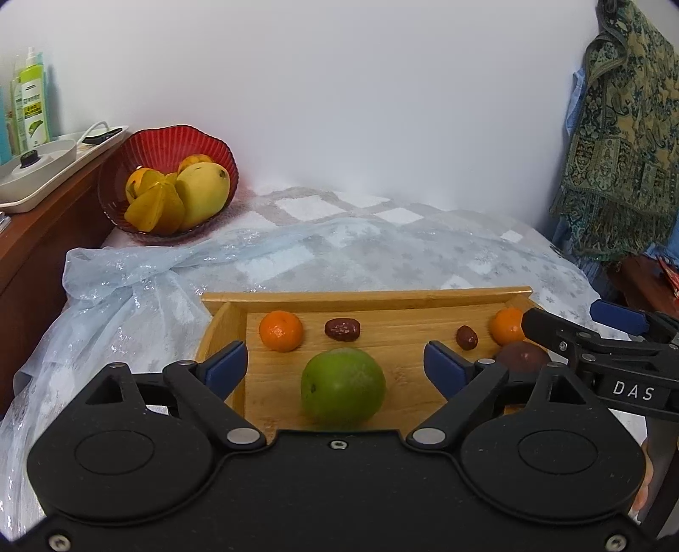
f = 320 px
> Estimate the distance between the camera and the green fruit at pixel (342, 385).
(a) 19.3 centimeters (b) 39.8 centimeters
(a)
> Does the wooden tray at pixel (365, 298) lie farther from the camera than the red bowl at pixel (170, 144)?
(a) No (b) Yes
(a)
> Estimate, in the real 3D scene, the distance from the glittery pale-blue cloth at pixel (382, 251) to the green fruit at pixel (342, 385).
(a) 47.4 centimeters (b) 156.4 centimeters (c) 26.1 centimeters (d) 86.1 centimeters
(c)
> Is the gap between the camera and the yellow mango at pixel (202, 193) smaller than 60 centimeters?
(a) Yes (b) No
(a)
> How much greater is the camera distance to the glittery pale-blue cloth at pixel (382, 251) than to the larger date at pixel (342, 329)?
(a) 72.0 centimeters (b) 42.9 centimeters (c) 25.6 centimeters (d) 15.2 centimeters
(d)
